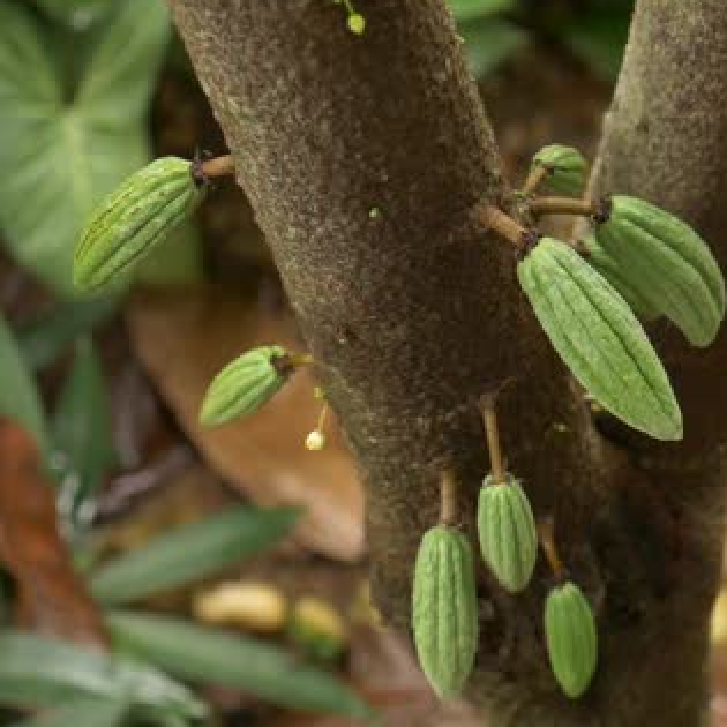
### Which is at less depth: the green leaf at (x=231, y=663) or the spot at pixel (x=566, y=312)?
the spot at pixel (x=566, y=312)

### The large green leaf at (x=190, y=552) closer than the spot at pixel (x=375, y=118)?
no

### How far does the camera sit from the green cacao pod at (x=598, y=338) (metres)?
0.868 metres

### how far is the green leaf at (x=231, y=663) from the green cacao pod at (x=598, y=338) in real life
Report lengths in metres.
0.664 metres

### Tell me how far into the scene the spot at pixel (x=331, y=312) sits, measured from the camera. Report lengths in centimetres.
90.1 centimetres

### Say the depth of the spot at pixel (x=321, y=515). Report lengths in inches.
61.6 inches

